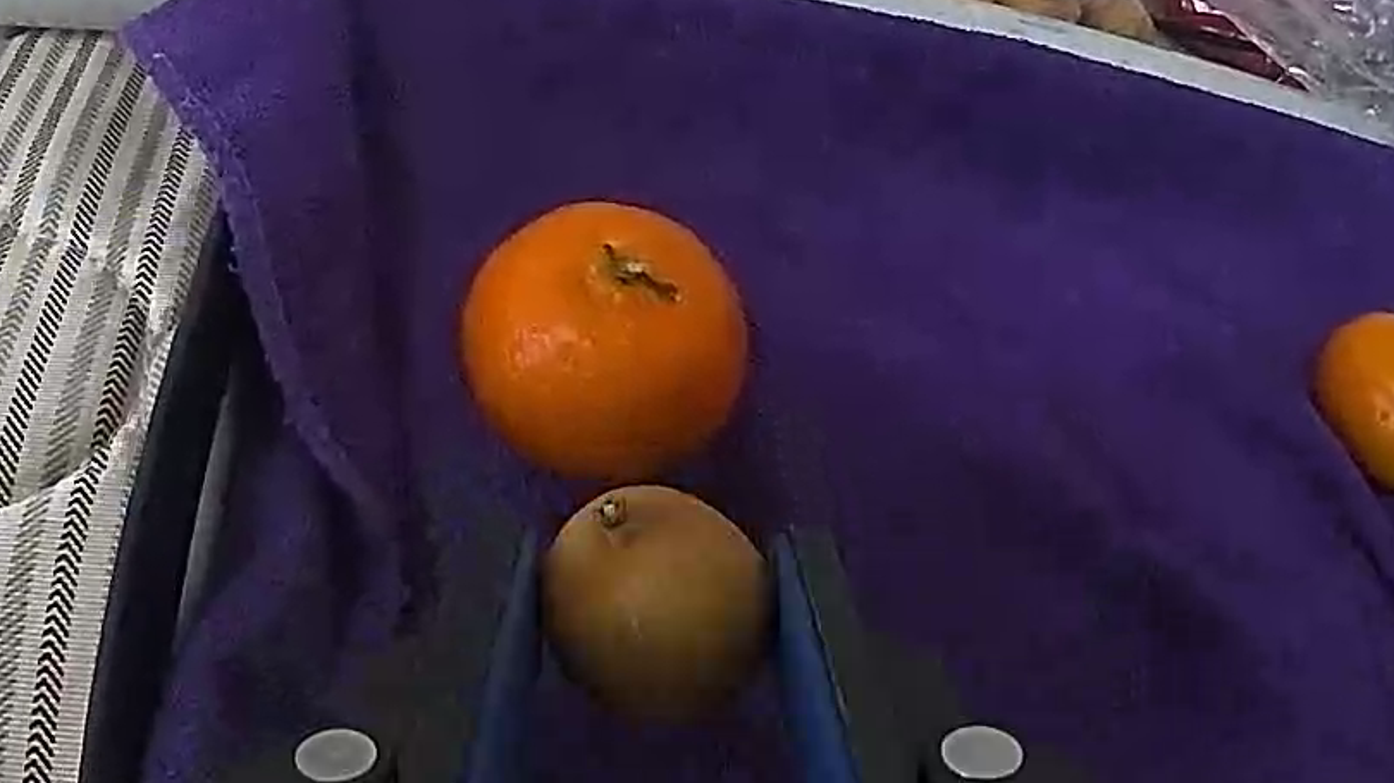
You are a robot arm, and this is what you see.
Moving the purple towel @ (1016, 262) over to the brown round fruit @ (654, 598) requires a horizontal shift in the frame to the left.
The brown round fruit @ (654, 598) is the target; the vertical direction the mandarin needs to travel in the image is down.
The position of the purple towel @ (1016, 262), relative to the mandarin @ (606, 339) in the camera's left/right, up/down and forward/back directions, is 8.6 cm right, 1.2 cm up and 7.9 cm forward.
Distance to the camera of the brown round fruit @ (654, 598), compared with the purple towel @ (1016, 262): closer.
